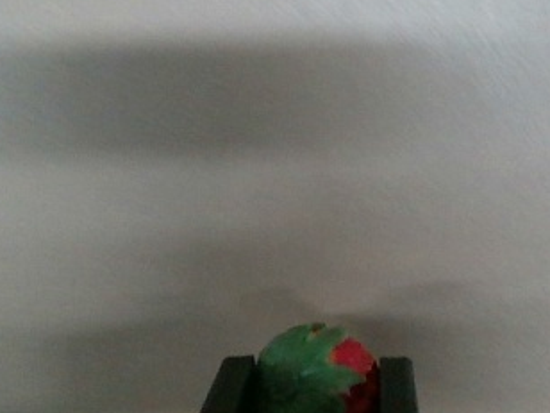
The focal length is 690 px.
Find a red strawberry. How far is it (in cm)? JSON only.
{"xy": [316, 370], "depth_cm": 14.5}
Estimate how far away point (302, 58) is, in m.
0.17
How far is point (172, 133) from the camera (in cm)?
17.1
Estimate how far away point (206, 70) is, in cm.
16.9
